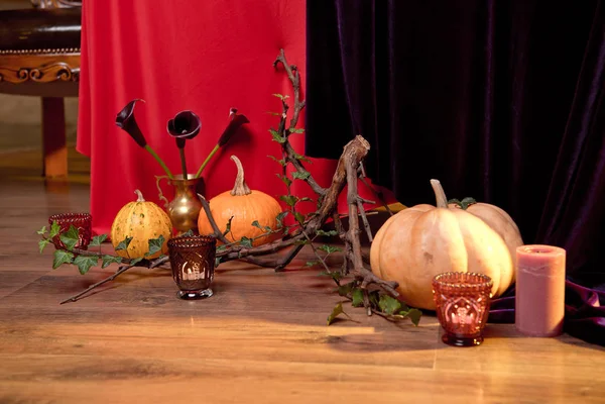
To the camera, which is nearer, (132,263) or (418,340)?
(418,340)

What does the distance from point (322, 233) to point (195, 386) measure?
0.56 metres

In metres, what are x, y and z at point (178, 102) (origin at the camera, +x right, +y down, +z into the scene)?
(-0.31, -0.25, 1.81)

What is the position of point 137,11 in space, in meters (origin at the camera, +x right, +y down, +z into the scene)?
(-0.41, -0.47, 1.80)

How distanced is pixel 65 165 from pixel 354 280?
2.00 metres

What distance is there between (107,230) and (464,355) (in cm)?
109

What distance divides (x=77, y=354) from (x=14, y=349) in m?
0.10

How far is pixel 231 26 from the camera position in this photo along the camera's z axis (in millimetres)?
1760

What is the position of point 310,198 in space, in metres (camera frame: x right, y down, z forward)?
(0.02, -0.01, 1.68)

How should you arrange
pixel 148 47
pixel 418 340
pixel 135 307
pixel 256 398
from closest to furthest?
pixel 256 398 → pixel 418 340 → pixel 135 307 → pixel 148 47

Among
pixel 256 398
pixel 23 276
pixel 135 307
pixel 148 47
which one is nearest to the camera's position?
pixel 256 398

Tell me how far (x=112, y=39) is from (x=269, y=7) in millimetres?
404

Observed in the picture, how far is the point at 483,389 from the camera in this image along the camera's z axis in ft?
2.95

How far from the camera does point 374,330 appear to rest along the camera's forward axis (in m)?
1.11

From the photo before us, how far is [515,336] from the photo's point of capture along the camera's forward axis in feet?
3.54

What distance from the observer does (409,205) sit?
1.55 metres

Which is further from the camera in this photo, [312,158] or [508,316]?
[312,158]

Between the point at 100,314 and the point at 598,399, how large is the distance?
0.78 meters

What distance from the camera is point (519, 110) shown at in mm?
1413

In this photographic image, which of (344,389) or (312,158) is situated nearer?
(344,389)

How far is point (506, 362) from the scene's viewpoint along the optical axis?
3.22ft

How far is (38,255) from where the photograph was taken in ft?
5.45

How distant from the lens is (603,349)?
1.02 metres
